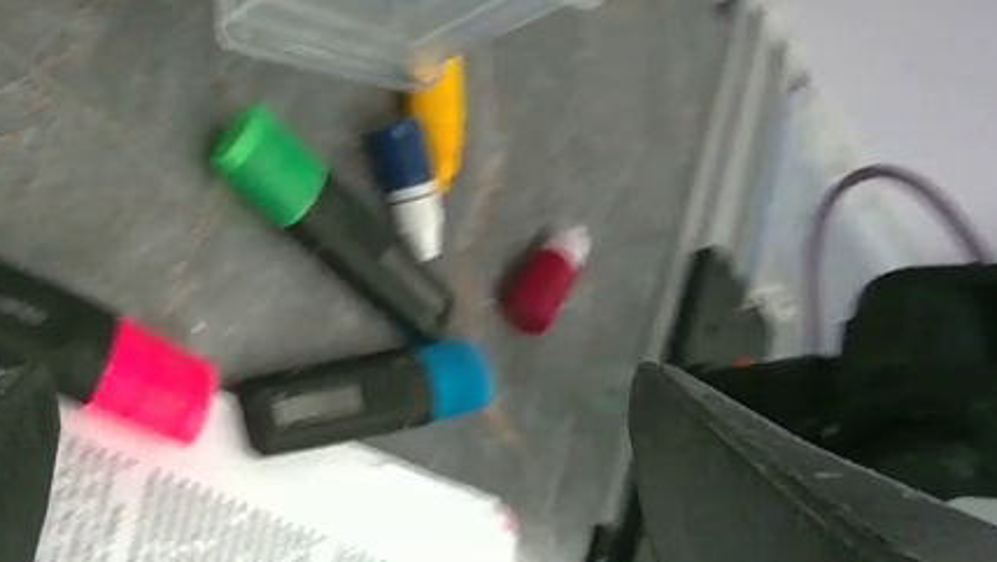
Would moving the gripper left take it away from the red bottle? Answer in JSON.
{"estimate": true}
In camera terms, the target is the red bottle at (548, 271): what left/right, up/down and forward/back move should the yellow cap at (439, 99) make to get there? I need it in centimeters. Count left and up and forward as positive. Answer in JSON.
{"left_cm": -4.6, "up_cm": -6.5, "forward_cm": 2.4}
